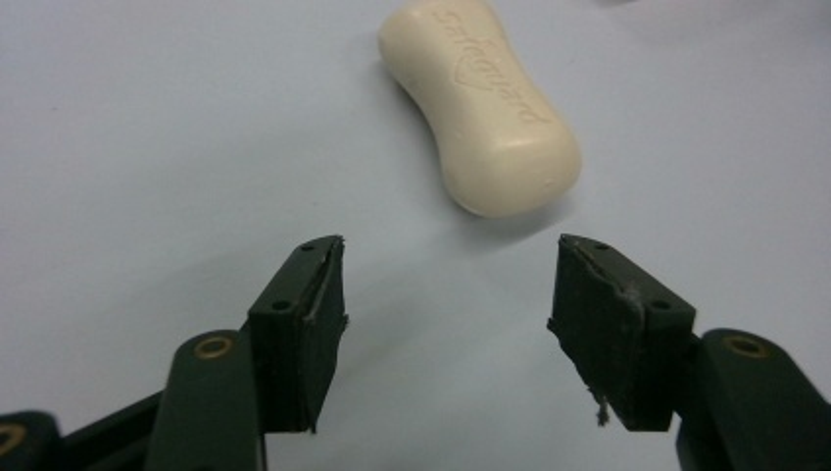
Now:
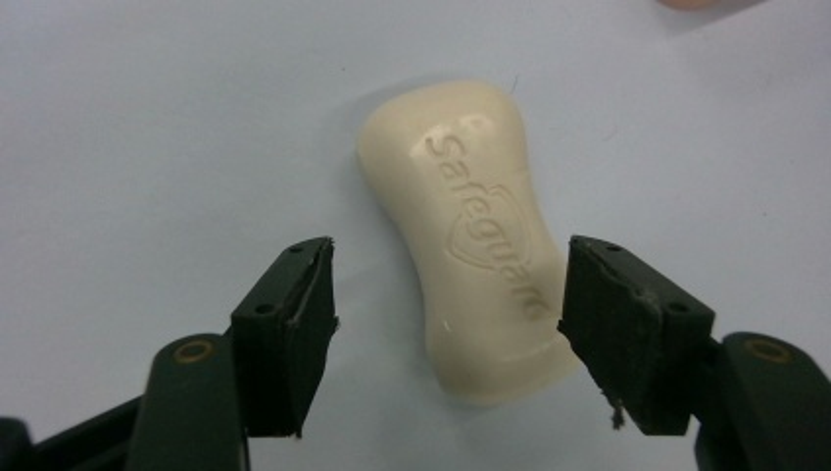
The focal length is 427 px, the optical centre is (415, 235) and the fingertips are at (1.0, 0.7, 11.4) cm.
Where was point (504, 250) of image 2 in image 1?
[498, 79]
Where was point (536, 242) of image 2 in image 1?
[522, 79]
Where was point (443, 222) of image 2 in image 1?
[450, 62]
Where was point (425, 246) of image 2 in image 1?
[437, 85]
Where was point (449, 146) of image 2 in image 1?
[450, 18]
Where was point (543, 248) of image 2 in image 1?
[529, 85]
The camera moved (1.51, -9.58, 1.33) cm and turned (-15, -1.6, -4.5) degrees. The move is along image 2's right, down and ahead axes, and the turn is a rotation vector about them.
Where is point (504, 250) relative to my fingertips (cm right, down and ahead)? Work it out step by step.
Match in image 1: (498, 79)
Lens distortion: small
With the camera's turn undone = (498, 79) rotated by (15, 1.6, 4.5) degrees = (542, -57)
Disparity in y = -57 - 250 = -307 px
Pixels from centre = -57 - 235 = -292 px
Depth = (focal length × move down - pixels from centre × move ahead) / disparity = (427 × (-9.58) - (-292) × 1.33) / (-307) = (-4090.66 - (-388.36)) / (-307) = -3702.3 / (-307) = 12.1 cm
Right of the camera = (x - centre x) × depth / focal length = (504 - 415) × 12.1 / 427 = 2.5 cm
Down from the camera = (y - centre y) × depth / focal length = (250 - 235) × 12.1 / 427 = 0.4 cm
From the fingertips = (right, down, depth) - fingertips = (2.5, 0.4, 12.1) - (1.0, 0.7, 11.4) = (1.5, -0.3, 0.7) cm
Would closing now pinch that exact spot? maybe
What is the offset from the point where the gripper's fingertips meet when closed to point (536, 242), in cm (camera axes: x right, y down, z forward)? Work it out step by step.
Match in image 1: (522, 79)
Lens distortion: small
With the camera's turn undone = (522, 79) rotated by (15, 1.6, 4.5) degrees = (570, -55)
Disparity in y = -55 - 242 = -297 px
Pixels from centre = -55 - 235 = -290 px
Depth = (focal length × move down - pixels from centre × move ahead) / disparity = (427 × (-9.58) - (-290) × 1.33) / (-297) = (-4090.66 - (-385.7)) / (-297) = -3704.96 / (-297) = 12.5 cm
Right of the camera = (x - centre x) × depth / focal length = (536 - 415) × 12.5 / 427 = 3.5 cm
Down from the camera = (y - centre y) × depth / focal length = (242 - 235) × 12.5 / 427 = 0.2 cm
From the fingertips = (right, down, depth) - fingertips = (3.5, 0.2, 12.5) - (1.0, 0.7, 11.4) = (2.5, -0.5, 1.1) cm
Would closing now pinch that exact spot? maybe
